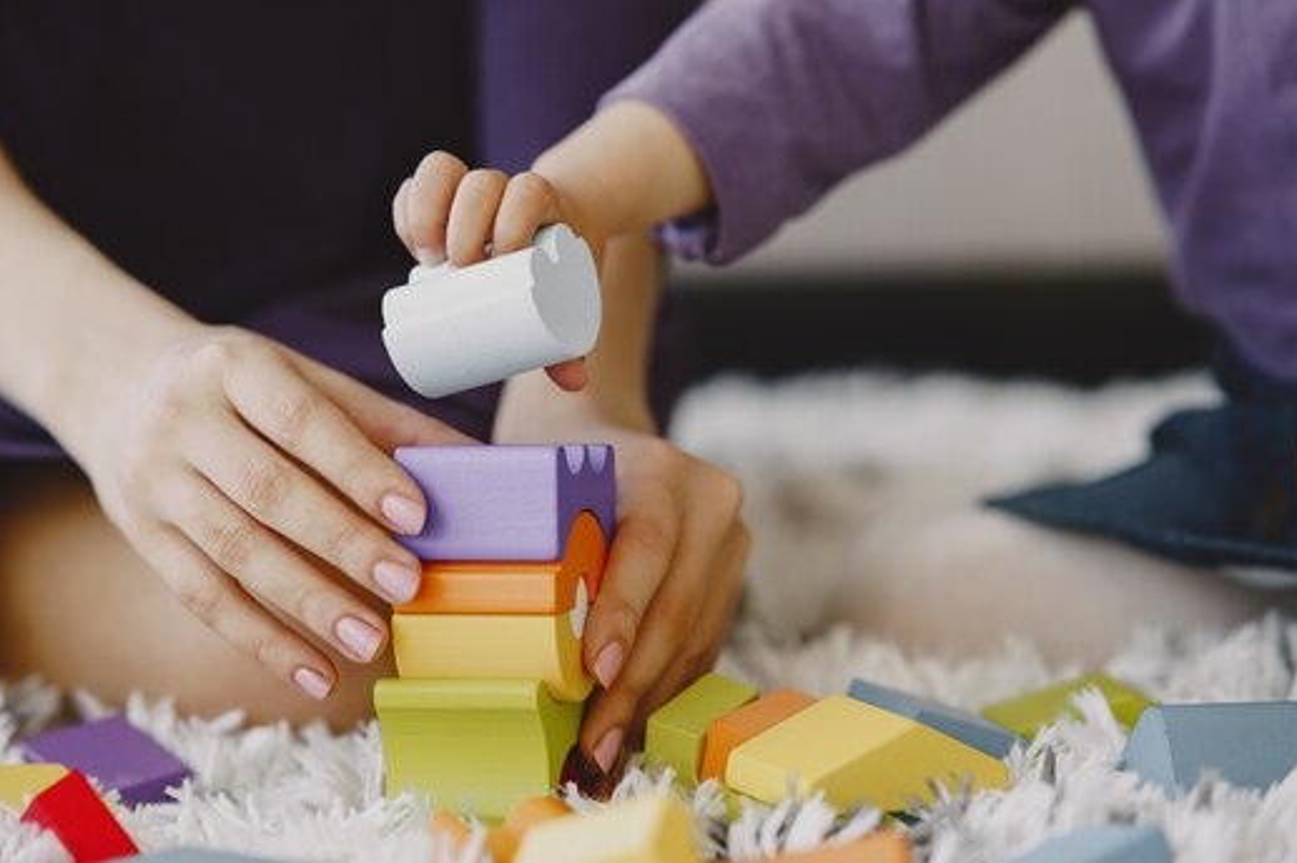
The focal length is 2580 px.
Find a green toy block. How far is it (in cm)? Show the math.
Pixel: (475, 741)
Edges: (380, 731), (573, 746)
Size in pixels = sqrt((573 - 380)**2 + (746 - 731)**2) = 194 px
Real size ~ 4.7 cm
Depth = focal length * real size / size in pixels = 2580 * 4.7 / 194 = 62.5 cm
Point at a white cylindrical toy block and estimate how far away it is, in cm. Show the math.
Pixel: (495, 314)
Edges: (390, 352), (595, 279)
Size in pixels = sqrt((595 - 390)**2 + (352 - 279)**2) = 218 px
Real size ~ 5.2 cm
Depth = focal length * real size / size in pixels = 2580 * 5.2 / 218 = 61.5 cm
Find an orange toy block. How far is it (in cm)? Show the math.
Pixel: (518, 580)
Edges: (397, 605), (605, 558)
Size in pixels = sqrt((605 - 397)**2 + (605 - 558)**2) = 213 px
Real size ~ 5.1 cm
Depth = focal length * real size / size in pixels = 2580 * 5.1 / 213 = 61.8 cm
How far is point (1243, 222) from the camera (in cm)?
79.1
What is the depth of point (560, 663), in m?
0.61
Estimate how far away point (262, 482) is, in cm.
63.3
